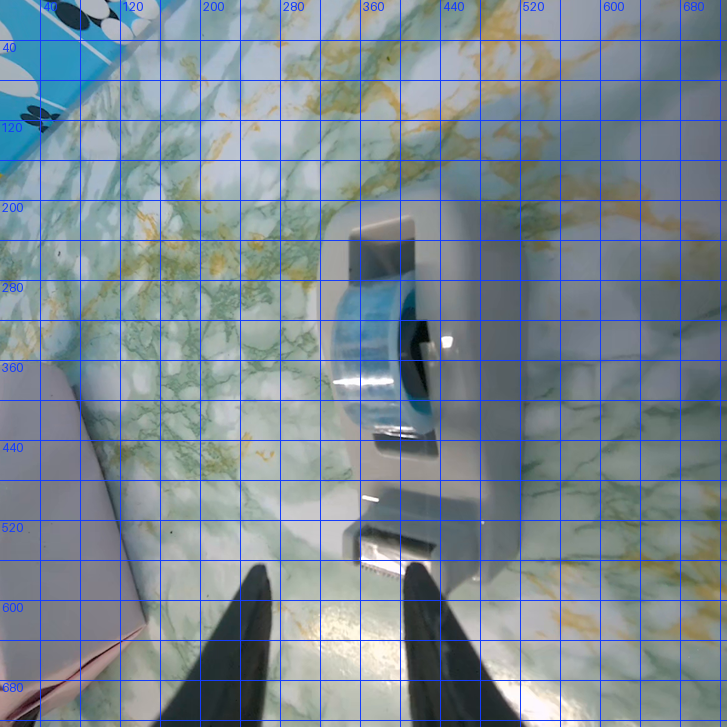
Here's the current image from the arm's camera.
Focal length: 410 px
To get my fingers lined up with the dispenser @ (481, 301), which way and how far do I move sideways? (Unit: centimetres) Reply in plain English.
I'd say 4.2 cm right.
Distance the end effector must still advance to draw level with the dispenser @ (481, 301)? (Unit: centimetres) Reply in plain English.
The dispenser @ (481, 301): 4.4 cm.
